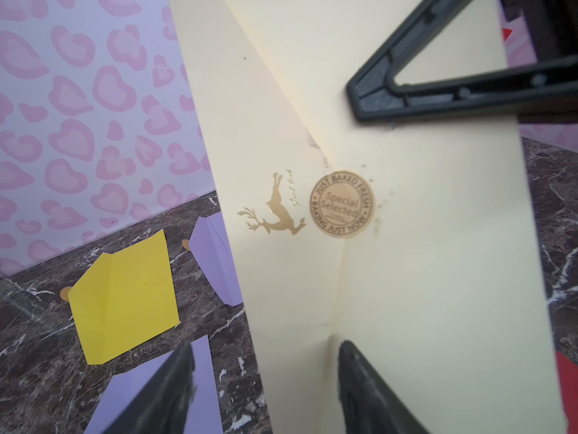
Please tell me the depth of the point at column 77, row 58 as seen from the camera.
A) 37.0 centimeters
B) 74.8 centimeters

A)

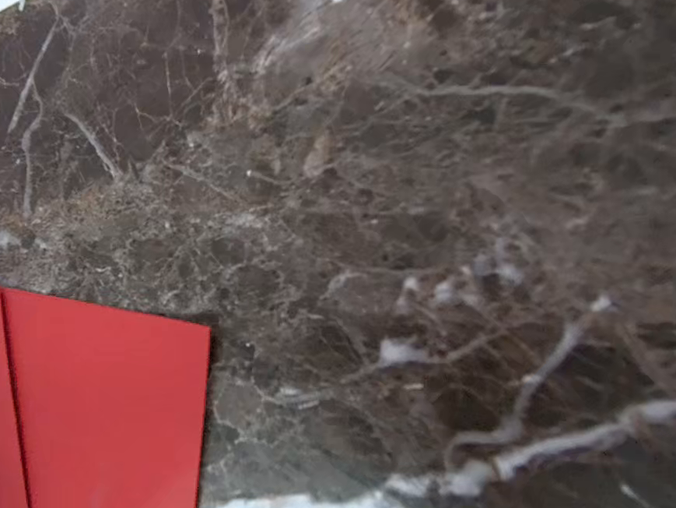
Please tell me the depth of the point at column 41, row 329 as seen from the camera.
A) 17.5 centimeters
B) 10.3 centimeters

A)

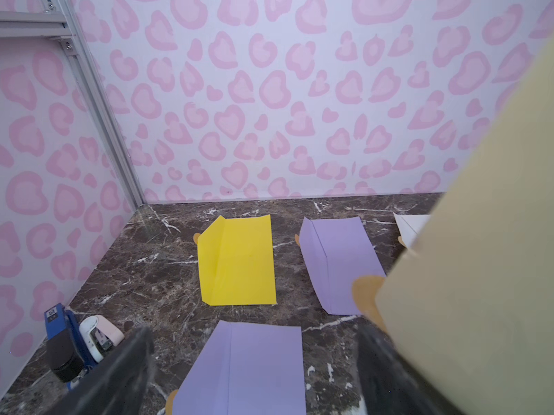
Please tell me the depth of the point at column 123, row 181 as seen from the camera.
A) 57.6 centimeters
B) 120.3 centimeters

A)

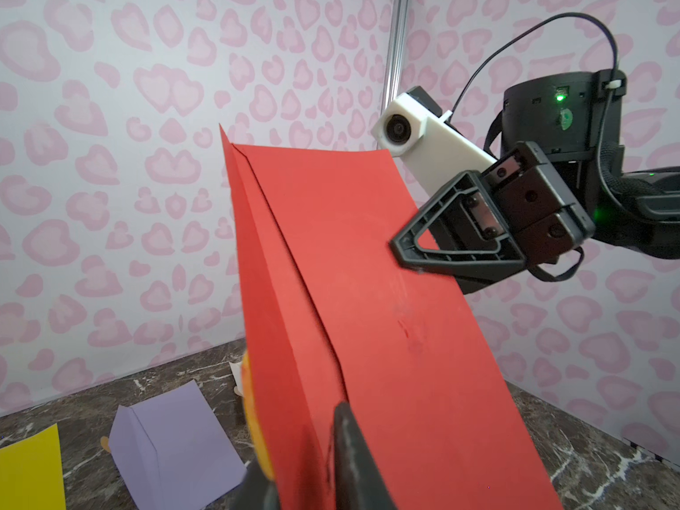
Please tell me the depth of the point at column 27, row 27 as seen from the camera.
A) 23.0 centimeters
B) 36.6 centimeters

B)

